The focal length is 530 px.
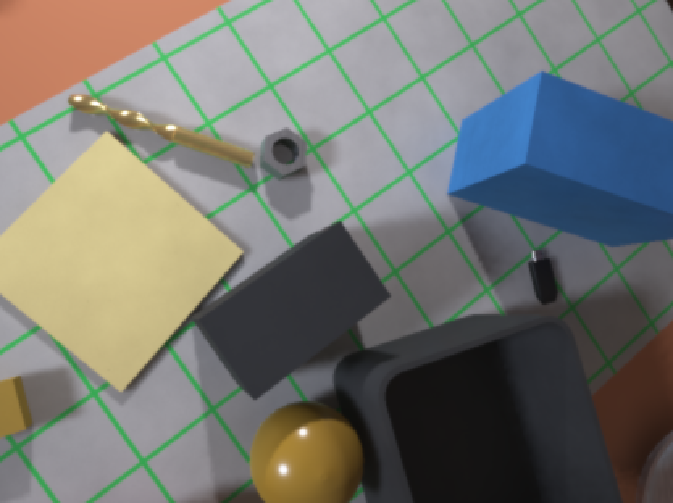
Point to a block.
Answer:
[291, 308]

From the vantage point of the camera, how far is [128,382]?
11.06 inches

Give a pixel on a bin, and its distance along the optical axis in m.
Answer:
(484, 468), 0.348 m

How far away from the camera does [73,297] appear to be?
0.905ft

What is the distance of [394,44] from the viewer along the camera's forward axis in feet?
1.188

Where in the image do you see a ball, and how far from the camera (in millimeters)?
[307,460], 254 millimeters

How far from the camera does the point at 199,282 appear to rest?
0.299 meters

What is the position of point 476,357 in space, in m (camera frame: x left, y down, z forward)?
(-0.090, 0.069, 0.354)

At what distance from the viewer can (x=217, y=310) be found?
0.805 ft

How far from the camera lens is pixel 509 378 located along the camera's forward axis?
0.358m

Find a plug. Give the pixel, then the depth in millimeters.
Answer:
[543, 278], 374 millimeters

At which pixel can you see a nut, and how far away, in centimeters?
(291, 144), 32.3 centimeters

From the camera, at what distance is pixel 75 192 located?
0.925ft

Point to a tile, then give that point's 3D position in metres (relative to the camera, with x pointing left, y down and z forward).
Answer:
[108, 260], at (0.128, 0.005, 0.284)

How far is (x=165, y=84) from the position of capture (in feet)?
1.013
